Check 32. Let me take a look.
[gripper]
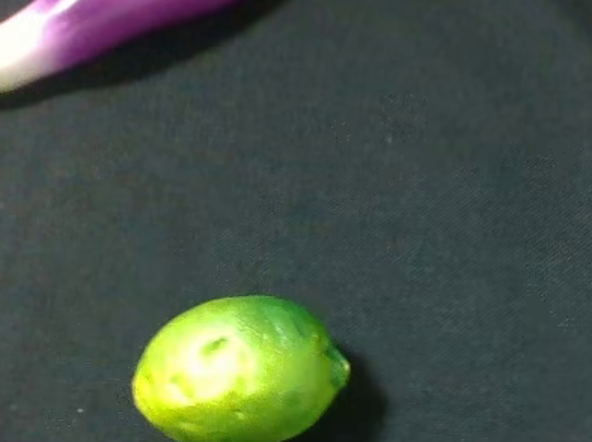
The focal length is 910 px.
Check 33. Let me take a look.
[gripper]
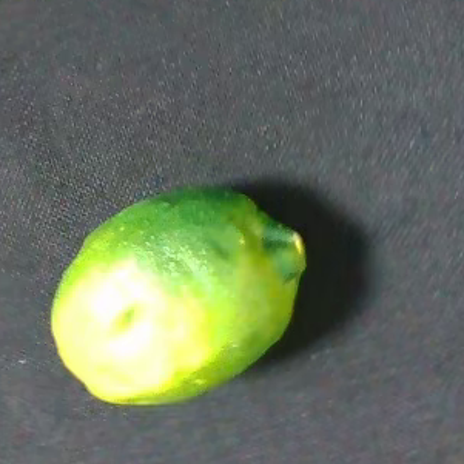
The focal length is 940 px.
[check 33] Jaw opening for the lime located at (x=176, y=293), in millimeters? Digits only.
83
